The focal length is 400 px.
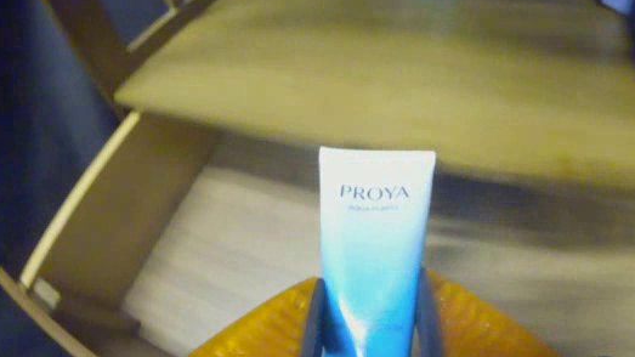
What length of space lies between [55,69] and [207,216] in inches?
20.98

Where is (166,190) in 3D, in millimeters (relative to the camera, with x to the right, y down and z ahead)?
(-138, 15, 346)

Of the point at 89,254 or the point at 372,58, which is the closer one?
the point at 372,58

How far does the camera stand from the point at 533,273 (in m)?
0.26

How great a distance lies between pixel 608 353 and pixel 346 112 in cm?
27.4

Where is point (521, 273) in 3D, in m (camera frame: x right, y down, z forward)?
(0.148, 0.087, 0.263)

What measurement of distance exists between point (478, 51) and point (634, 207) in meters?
0.21

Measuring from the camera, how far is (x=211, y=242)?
0.34 metres

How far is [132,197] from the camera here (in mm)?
310

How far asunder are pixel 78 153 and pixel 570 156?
82.5 centimetres

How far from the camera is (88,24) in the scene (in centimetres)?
23.6

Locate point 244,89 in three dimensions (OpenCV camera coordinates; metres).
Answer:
(-0.049, -0.066, 0.253)

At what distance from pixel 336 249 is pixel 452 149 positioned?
0.312ft

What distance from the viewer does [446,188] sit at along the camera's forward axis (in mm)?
319

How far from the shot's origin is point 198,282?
0.32 m

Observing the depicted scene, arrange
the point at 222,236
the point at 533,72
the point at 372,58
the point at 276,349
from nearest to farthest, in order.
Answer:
1. the point at 276,349
2. the point at 533,72
3. the point at 372,58
4. the point at 222,236

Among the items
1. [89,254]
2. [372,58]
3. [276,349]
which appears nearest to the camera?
[276,349]

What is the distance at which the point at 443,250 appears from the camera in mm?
291

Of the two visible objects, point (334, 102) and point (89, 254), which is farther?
point (89, 254)

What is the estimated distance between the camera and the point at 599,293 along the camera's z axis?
0.766 ft

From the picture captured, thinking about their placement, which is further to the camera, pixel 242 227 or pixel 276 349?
pixel 242 227

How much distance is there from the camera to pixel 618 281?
0.763 feet

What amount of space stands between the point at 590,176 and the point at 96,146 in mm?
830
